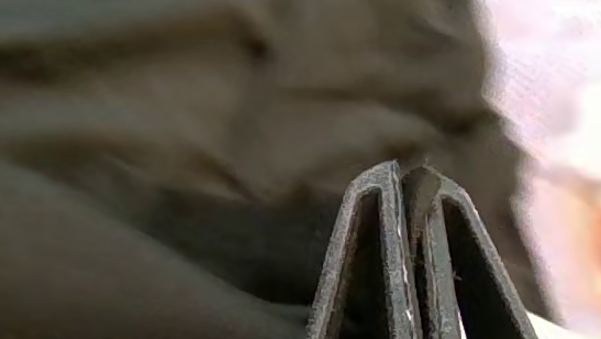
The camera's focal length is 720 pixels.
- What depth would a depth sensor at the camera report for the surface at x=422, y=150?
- Looks like 338mm.
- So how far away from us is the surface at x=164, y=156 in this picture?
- Somewhere near 288mm.
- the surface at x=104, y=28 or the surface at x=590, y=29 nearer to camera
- That's the surface at x=104, y=28.
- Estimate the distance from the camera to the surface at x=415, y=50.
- Approximately 347mm.
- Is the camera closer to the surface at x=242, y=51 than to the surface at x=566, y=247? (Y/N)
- Y
